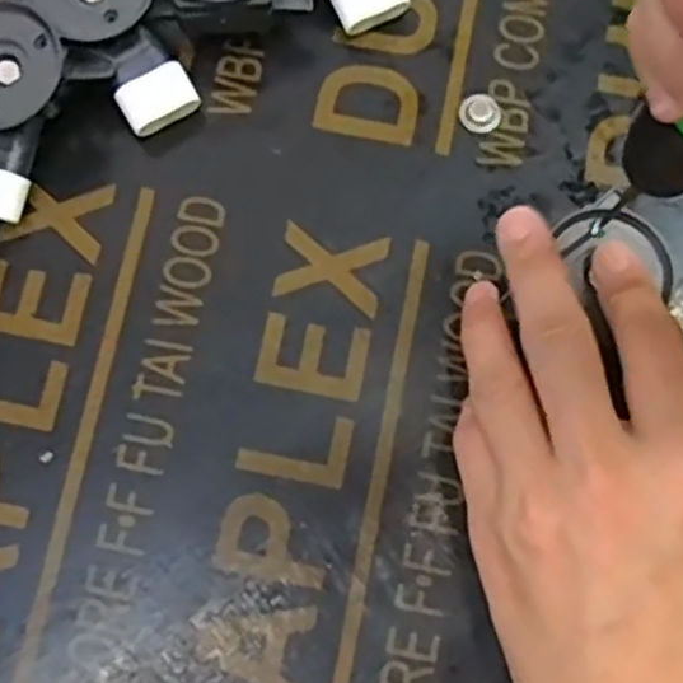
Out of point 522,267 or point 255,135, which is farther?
point 255,135

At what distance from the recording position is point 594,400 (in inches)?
9.89

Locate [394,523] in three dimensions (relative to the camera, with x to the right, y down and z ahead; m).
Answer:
(0.018, 0.060, 0.294)

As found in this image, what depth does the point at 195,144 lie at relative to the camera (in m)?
0.33

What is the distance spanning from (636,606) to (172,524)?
146 mm

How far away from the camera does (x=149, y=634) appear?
284mm

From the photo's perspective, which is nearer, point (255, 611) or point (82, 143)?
point (255, 611)

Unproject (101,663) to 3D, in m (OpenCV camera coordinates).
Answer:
(-0.076, 0.102, 0.282)

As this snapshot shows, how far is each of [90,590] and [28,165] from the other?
144 mm

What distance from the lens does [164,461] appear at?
29.8cm

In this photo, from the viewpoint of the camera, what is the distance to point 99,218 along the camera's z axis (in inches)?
12.62

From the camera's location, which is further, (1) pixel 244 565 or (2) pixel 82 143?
(2) pixel 82 143

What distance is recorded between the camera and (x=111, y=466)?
0.977ft

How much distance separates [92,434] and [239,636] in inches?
3.25

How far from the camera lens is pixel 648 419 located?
0.24 m

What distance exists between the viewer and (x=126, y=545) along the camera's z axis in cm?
29.1

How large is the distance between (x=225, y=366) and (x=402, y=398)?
0.06 meters

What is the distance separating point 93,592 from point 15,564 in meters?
0.03

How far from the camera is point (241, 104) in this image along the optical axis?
332mm

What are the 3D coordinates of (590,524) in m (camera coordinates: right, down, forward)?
(0.065, 0.048, 0.234)

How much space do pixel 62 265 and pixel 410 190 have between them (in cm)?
12.4
